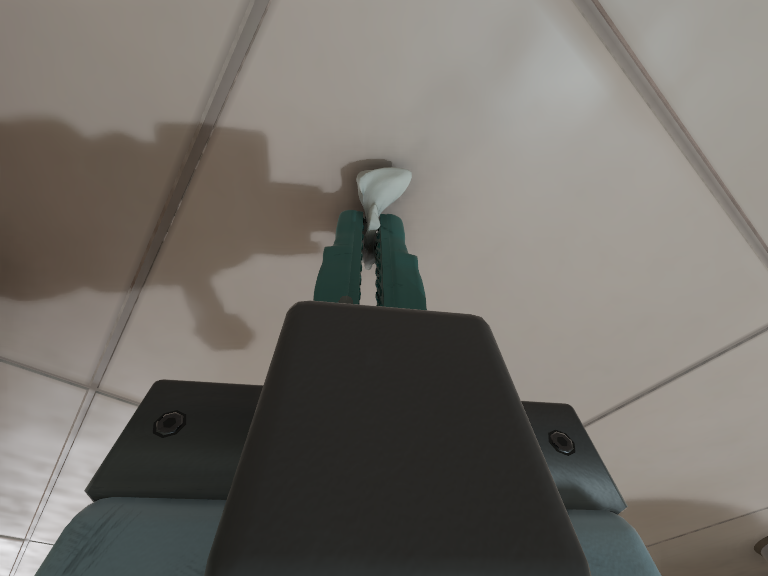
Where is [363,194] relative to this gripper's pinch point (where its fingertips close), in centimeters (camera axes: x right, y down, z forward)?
(-0.2, -1.3, -1.1)

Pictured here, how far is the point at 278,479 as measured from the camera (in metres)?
0.030

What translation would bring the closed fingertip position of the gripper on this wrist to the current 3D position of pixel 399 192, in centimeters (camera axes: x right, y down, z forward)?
(1.4, -1.4, -1.2)

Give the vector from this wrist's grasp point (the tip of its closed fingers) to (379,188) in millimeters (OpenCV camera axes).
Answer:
(5, -15, -14)

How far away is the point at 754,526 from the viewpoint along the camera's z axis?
18.62 inches

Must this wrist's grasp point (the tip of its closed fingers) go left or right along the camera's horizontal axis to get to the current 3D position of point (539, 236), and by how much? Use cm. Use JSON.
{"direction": "right", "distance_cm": 9.7}

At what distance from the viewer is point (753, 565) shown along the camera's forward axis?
579mm

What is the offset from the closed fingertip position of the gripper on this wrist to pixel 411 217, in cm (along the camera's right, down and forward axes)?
(2.2, -0.9, 2.1)

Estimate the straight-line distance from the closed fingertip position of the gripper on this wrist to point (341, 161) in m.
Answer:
0.036

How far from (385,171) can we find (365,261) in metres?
0.042

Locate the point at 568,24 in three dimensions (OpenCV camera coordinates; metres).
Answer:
(0.076, -0.108, 0.139)

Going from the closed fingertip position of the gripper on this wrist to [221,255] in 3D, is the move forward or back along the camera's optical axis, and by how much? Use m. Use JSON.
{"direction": "forward", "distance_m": 0.031}

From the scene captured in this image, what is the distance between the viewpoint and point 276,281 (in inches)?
8.23

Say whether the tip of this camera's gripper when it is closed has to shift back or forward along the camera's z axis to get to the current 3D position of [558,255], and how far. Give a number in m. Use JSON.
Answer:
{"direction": "forward", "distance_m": 0.038}

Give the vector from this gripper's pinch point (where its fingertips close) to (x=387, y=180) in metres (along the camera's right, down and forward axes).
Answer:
(0.008, -0.019, -0.015)

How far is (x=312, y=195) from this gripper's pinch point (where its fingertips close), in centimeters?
3.8

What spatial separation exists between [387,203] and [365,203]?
1.0 centimetres

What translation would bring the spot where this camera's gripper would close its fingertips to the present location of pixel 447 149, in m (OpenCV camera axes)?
(0.038, -0.039, 0.000)

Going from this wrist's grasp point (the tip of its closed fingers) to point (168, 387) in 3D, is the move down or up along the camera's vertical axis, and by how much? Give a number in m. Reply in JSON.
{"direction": "down", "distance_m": 0.047}

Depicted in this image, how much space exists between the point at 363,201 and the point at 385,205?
1.0cm
